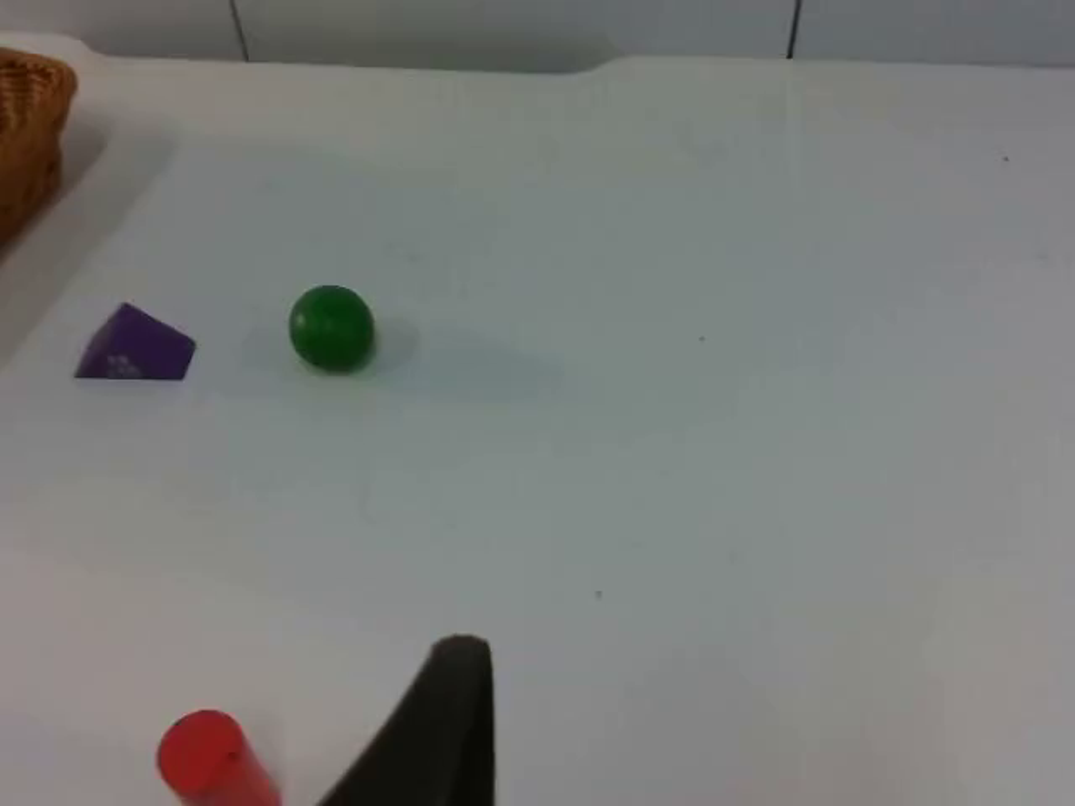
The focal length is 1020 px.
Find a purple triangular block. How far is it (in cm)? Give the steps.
Pixel: (136, 345)
Edge pixels: (92, 336), (184, 377)
Span in pixels = √((184 - 92)² + (377 - 336)²) = 101 px
Real span ≈ 5.1 cm
Depth = focal length × real span / span in pixels = 1020 × 5.1 / 101 = 51.5 cm
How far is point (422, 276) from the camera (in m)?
0.59
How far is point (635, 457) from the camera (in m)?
0.50
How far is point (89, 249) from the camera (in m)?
0.61
